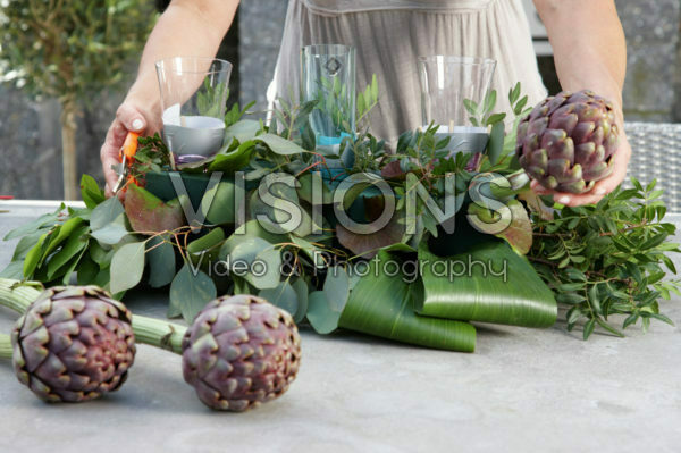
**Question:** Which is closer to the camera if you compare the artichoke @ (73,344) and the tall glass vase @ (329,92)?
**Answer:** the artichoke

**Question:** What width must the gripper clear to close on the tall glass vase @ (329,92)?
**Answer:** approx. 56 mm

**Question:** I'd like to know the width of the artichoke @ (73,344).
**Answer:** approx. 93 mm

